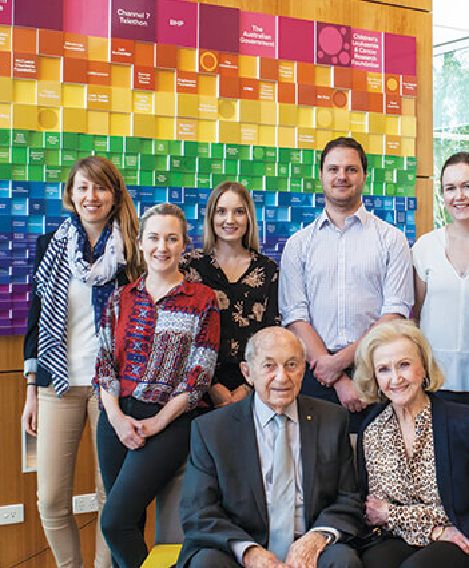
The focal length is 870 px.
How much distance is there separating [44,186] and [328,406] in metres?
1.89

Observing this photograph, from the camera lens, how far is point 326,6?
15.8 feet

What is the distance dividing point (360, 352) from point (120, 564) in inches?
47.3

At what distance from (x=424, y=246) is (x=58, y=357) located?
5.33ft

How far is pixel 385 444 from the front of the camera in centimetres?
285

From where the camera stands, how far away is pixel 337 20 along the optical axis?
4851mm

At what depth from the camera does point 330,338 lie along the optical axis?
3688mm

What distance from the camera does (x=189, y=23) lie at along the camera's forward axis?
443 centimetres

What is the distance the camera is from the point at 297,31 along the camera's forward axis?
4.71 metres

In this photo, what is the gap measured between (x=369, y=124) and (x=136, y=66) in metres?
1.36

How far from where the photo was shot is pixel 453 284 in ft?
11.8

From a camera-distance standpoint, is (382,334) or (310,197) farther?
(310,197)

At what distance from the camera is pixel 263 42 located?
4.62 metres

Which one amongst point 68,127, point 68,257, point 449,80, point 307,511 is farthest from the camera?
point 449,80

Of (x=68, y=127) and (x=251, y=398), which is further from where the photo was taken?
(x=68, y=127)

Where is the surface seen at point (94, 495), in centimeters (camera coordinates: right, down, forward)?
(-69, 103, 421)

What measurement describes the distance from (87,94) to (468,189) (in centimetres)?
183

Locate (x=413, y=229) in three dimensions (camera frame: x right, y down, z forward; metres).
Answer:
(1.03, -0.31, 4.98)

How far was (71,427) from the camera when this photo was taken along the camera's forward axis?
11.6ft

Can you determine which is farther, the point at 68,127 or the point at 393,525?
the point at 68,127

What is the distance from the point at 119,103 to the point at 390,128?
5.18ft

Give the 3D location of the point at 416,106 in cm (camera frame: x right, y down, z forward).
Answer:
(105, -102, 504)

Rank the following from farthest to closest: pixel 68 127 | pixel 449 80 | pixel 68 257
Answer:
pixel 449 80 → pixel 68 127 → pixel 68 257
